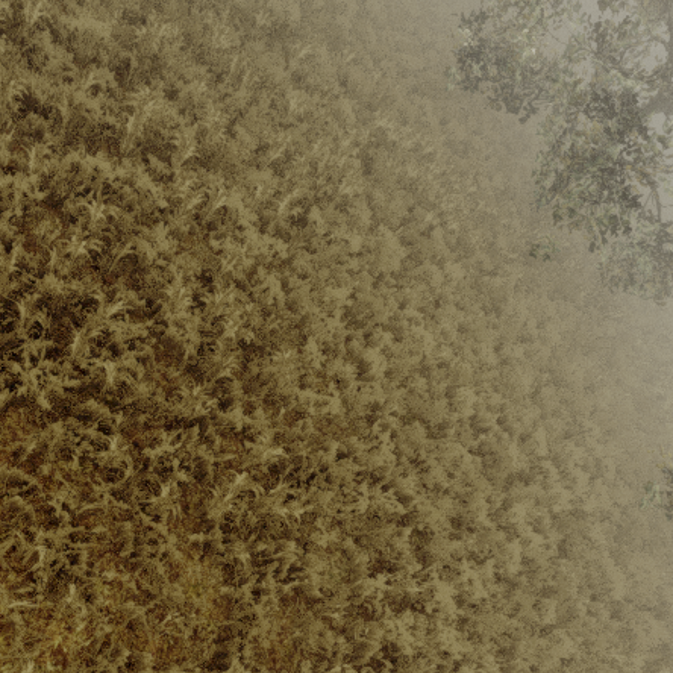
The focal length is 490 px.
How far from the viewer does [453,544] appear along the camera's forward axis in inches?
266

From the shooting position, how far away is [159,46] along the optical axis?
789 centimetres

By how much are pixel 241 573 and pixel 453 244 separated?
366 inches

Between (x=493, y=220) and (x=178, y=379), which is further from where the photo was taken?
(x=493, y=220)

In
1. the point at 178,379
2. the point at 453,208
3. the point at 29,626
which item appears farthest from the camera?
the point at 453,208

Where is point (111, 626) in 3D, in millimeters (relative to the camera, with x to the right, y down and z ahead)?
(-2045, 2651, 4202)

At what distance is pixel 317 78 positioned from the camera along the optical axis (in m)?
11.3

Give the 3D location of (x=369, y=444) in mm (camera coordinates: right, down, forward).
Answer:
(494, 1643, 7089)

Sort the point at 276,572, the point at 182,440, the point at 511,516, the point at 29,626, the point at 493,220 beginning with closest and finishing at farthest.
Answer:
the point at 29,626, the point at 182,440, the point at 276,572, the point at 511,516, the point at 493,220

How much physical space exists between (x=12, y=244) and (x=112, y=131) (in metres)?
2.70

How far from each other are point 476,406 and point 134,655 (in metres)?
6.92

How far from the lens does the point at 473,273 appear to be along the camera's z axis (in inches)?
466

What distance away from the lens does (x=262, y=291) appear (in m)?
7.67

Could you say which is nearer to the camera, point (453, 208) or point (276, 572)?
point (276, 572)

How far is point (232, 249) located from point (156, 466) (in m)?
3.07

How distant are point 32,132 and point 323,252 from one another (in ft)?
13.6

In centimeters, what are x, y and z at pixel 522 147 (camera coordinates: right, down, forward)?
(660, -656, 1783)

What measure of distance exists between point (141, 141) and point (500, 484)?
8.12 metres

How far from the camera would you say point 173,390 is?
595cm

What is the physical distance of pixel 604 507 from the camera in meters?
9.92

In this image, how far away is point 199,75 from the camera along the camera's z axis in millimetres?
8936

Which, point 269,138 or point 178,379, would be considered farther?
point 269,138

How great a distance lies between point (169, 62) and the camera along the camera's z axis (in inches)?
320
